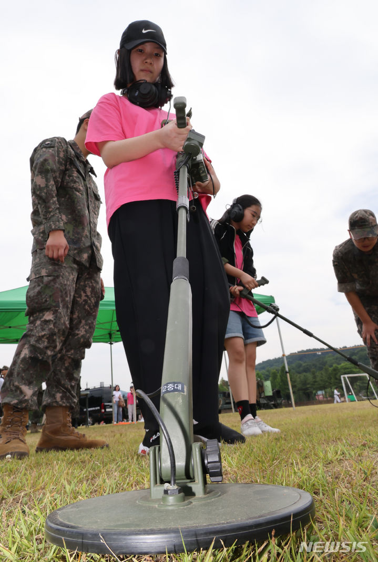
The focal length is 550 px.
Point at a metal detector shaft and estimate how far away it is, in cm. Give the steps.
Position in the image: (179, 345)
Opposite edges: (176, 477), (182, 97)
Span in pixels = √((182 - 176)² + (477 - 97)²) = 380 px
Physical span ≈ 77.4 cm
Depth = focal length × physical span / span in pixels = 550 × 77.4 / 380 = 112.0 cm
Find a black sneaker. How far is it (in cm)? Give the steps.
Position in the image: (218, 433)
Opposite edges: (193, 428), (244, 438)
Span in pixels = √((244 - 193)² + (438 - 428)²) = 52 px
Physical span ≈ 17.1 cm
Depth = focal length × physical span / span in pixels = 550 × 17.1 / 52 = 180.9 cm
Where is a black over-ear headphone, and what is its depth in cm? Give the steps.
Position in the image: (147, 94)
Opposite edges: (121, 91), (171, 96)
Span in pixels = √((171 - 121)² + (96 - 91)²) = 50 px
Physical span ≈ 18.0 cm
Depth = focal length × physical span / span in pixels = 550 × 18.0 / 50 = 198.0 cm
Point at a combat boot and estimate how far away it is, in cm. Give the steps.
Position in the image: (63, 433)
Opposite edges: (44, 425), (108, 446)
Span in pixels = √((108 - 44)² + (446 - 425)²) = 67 px
Physical span ≈ 28.9 cm
Depth = focal length × physical span / span in pixels = 550 × 28.9 / 67 = 237.2 cm
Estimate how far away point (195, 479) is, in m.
1.083
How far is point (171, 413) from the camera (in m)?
1.094
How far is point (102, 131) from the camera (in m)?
1.757
